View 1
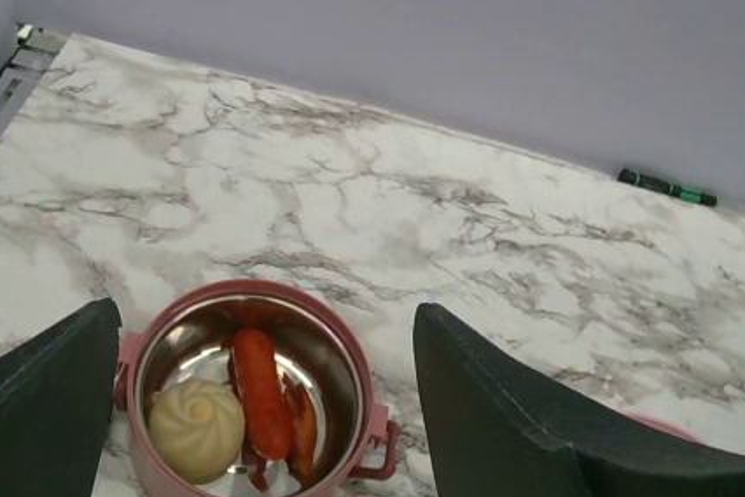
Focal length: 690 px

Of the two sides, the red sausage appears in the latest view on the left.
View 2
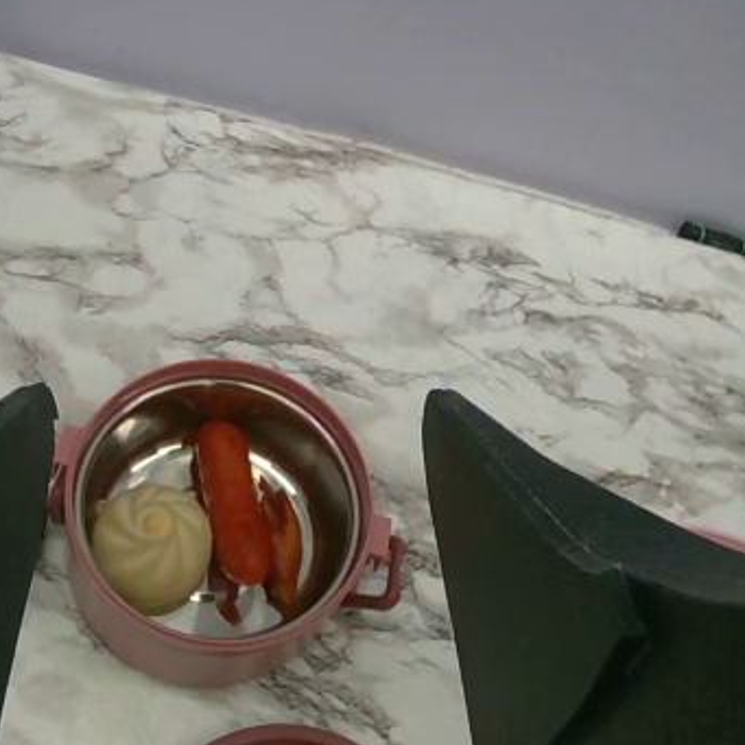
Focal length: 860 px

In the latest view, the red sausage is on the left.
